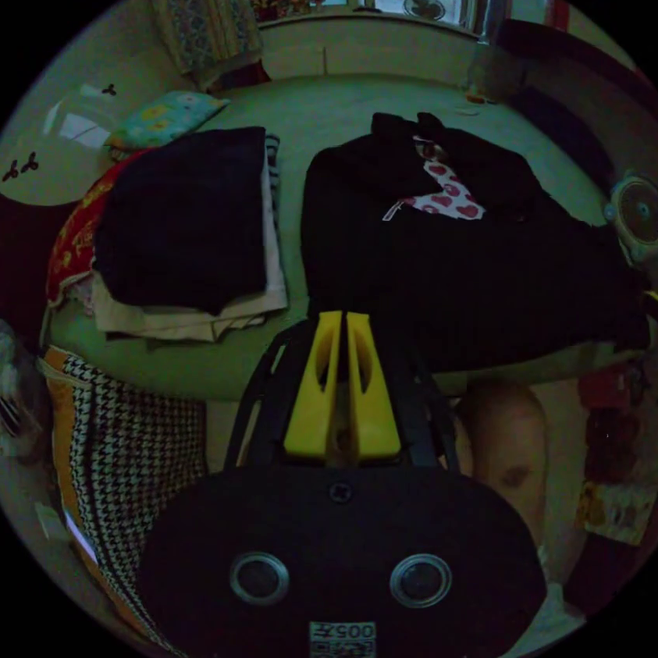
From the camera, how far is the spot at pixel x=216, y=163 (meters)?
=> Depth: 0.301 meters.
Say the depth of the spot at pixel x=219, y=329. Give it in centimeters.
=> The camera is 35.5 centimeters from the spot at pixel x=219, y=329.
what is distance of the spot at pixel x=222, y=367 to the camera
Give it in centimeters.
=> Maybe 38.6 centimeters.
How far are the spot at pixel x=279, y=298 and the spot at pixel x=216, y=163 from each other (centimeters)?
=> Close to 28.2 centimeters.
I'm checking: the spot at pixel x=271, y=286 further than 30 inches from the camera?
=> no
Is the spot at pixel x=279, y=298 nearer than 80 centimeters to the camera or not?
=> yes
